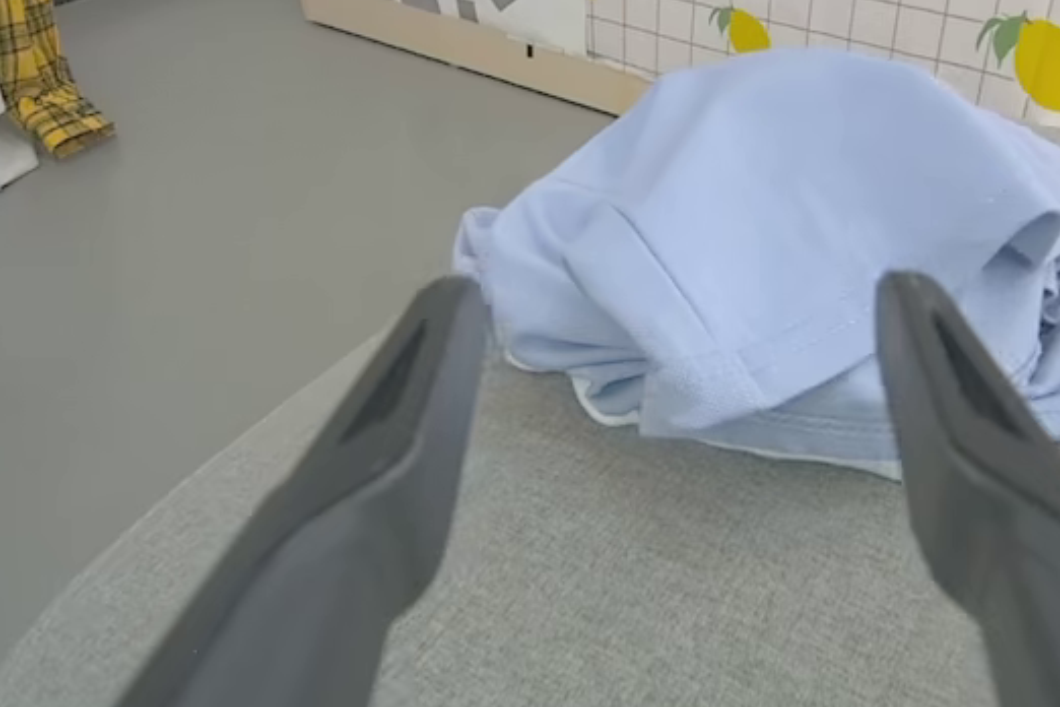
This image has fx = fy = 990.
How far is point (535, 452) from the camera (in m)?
0.311
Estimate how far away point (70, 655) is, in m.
0.279
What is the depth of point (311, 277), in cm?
106.6
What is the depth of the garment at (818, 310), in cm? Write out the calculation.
Actual span ≈ 11.7 cm
Edge pixels: (795, 456), (860, 57)
Span in pixels = √((860 − 795)² + (456 − 57)²) = 404 px
Depth = focal length × actual span / span in pixels = 990 × 11.7 / 404 = 28.7 cm
